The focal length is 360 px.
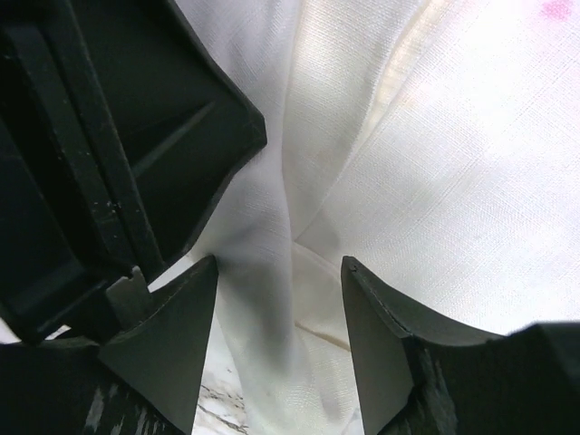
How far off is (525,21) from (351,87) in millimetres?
66

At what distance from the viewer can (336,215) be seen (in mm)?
161

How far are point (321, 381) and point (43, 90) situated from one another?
0.185 m

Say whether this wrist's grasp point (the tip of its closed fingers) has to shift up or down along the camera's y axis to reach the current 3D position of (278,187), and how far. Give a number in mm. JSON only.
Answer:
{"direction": "up", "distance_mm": 33}

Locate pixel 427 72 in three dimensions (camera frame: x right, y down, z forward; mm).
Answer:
(52, -57, 137)

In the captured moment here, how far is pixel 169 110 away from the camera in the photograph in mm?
96

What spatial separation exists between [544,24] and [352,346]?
0.443 feet

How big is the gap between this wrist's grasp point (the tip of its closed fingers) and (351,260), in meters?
0.031

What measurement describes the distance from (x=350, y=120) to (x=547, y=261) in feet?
0.360

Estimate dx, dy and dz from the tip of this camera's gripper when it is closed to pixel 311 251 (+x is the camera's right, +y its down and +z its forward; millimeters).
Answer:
(15, -5, 19)

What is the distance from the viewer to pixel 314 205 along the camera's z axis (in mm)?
160

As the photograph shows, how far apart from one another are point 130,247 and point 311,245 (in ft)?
0.329

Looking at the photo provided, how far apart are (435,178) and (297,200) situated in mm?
60

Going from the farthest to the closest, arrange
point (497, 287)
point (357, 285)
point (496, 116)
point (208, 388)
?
point (208, 388), point (497, 287), point (496, 116), point (357, 285)

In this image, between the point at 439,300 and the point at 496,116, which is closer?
the point at 496,116

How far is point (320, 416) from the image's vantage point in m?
0.201

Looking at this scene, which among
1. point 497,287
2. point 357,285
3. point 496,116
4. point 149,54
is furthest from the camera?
point 497,287

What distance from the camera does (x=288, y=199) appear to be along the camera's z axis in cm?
16.1

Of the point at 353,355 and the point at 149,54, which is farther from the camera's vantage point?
the point at 353,355

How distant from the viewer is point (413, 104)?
0.465 ft

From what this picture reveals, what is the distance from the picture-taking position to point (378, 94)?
14.2cm

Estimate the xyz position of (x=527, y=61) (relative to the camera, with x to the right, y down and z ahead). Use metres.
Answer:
(0.089, -0.060, 0.132)

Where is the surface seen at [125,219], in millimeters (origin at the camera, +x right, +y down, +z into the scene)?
(-35, 0, 73)

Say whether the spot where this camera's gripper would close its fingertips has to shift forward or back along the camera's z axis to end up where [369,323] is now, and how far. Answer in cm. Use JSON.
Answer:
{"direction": "back", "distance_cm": 5.2}

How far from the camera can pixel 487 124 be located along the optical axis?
0.141 m

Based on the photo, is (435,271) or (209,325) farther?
(435,271)

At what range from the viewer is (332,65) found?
0.140 m
